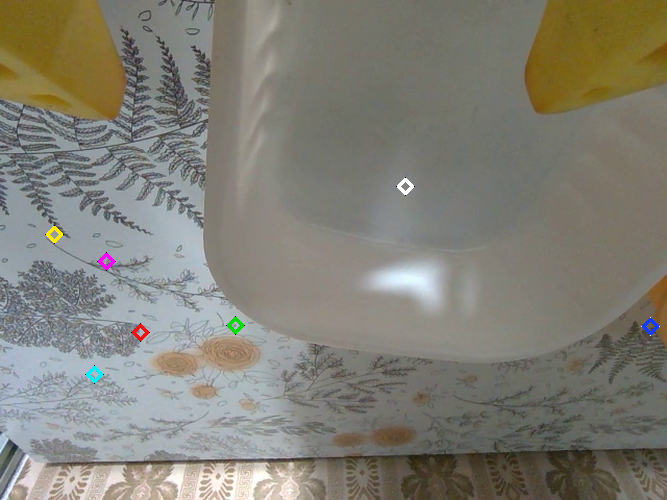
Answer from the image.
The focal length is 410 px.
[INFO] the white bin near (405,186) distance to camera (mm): 192
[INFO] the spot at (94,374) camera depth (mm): 292
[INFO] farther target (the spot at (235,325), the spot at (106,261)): spot at (235,325)
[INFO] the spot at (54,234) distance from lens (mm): 209
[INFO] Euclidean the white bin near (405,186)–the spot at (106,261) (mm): 165
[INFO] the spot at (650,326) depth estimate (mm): 272
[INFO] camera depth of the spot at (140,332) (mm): 262
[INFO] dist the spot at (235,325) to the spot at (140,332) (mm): 63
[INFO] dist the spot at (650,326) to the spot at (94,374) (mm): 390
